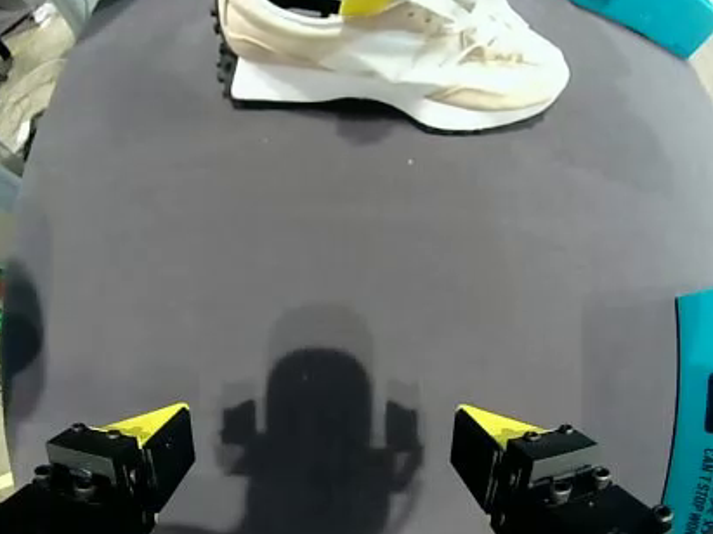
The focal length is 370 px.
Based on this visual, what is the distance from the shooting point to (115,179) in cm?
24.4

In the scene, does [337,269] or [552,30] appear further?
[552,30]

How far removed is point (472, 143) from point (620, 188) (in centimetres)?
16.4

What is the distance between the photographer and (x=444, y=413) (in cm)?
22.8

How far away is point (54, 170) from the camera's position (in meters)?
0.241

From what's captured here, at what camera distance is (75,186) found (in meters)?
0.239

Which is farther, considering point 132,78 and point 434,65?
point 132,78

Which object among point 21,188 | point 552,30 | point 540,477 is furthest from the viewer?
point 552,30

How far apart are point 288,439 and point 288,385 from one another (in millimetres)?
37

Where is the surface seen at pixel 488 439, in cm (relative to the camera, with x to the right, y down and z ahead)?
(3.5, 4.4, 8.2)

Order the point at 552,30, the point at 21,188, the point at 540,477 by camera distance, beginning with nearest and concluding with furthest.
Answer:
the point at 540,477 < the point at 21,188 < the point at 552,30

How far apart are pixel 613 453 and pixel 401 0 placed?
375 mm

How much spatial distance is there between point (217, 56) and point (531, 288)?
330mm

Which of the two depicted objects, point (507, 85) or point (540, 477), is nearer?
point (540, 477)

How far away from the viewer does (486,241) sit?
0.255 m

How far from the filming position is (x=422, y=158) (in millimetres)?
265

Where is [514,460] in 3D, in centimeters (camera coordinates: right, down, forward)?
(3.6, 4.3, 6.8)

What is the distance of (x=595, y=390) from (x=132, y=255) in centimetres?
37.7

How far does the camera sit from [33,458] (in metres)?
0.185

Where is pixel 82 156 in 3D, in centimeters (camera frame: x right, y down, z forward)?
(-24.0, -10.1, 24.5)

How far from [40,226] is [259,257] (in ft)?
0.693

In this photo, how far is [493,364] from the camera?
237mm

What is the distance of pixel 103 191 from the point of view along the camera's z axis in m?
0.240
